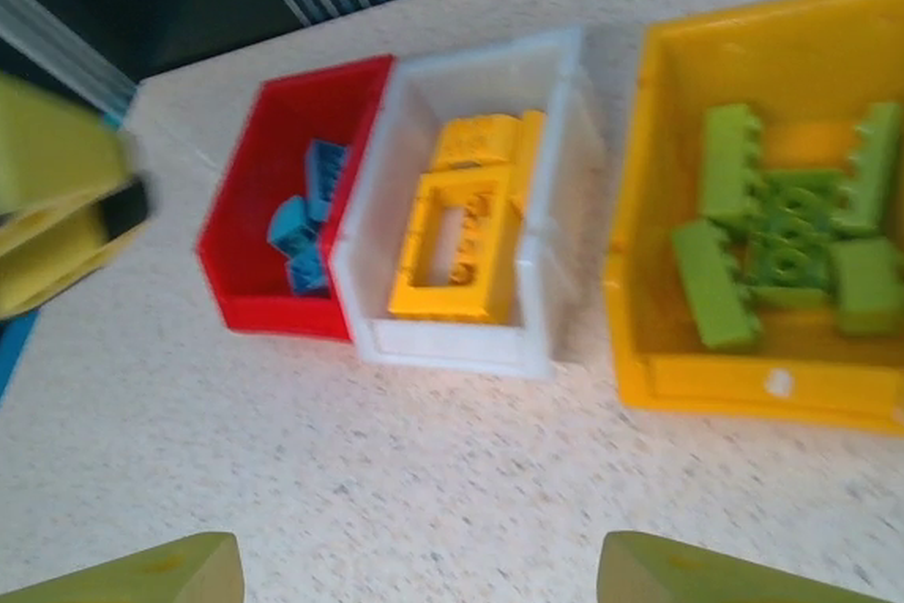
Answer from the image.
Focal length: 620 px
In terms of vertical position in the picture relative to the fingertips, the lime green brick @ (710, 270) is further up.
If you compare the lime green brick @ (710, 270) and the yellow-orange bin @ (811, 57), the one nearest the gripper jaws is the lime green brick.
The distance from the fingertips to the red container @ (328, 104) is 0.406 meters.
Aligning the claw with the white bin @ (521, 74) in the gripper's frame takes 0.061 meters right and 0.049 meters up.
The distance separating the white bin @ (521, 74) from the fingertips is 0.322 meters.
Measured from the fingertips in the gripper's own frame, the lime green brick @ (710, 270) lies 0.136 meters right, 0.027 meters down and 0.198 meters forward.
